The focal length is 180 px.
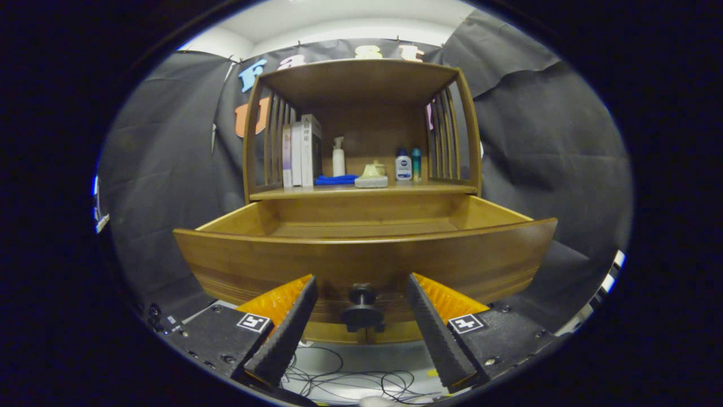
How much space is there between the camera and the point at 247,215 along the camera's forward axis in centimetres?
32.8

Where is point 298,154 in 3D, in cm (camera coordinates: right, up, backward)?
(-22.0, 19.3, -53.7)

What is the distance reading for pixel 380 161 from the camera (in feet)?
2.30

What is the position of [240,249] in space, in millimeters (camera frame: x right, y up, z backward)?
(-124, -48, -142)

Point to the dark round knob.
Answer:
[362, 310]

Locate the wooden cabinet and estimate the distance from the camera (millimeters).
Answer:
(361, 141), 685 millimeters

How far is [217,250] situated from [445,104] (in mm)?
676

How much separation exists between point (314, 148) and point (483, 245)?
1.920 feet

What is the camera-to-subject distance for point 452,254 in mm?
146

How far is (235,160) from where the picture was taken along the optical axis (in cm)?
92.1

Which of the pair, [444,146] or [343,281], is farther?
[444,146]

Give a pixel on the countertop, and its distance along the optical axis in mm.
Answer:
[361,191], 382 mm

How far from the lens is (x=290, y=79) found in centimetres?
37.1

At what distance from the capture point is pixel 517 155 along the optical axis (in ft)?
1.90

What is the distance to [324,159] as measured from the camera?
699mm

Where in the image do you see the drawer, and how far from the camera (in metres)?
[367,257], 0.145 metres

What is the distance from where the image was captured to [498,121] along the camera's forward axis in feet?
2.06

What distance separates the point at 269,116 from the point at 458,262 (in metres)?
0.61

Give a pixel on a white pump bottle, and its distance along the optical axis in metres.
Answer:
(338, 157), 0.654 metres

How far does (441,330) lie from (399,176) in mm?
649

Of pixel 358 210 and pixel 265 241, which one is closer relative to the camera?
pixel 265 241

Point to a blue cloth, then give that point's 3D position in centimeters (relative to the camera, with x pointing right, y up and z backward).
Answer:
(335, 180), at (-9.9, 9.6, -57.2)
